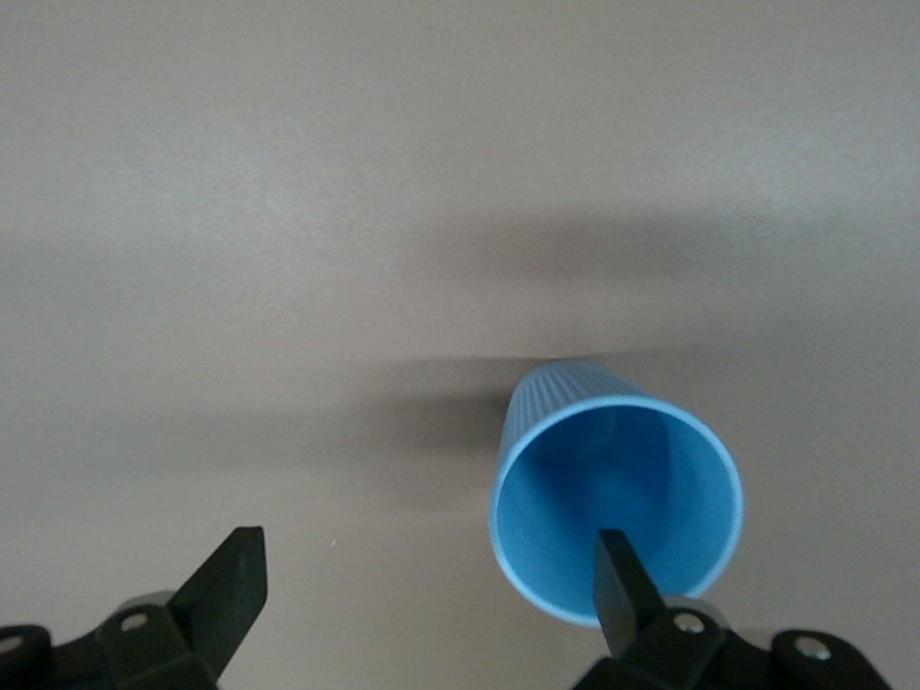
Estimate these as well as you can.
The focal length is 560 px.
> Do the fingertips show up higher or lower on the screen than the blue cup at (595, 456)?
lower
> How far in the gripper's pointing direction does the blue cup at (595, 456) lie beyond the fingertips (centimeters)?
approximately 11.7 cm
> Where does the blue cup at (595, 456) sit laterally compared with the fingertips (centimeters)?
right by 7.6 cm
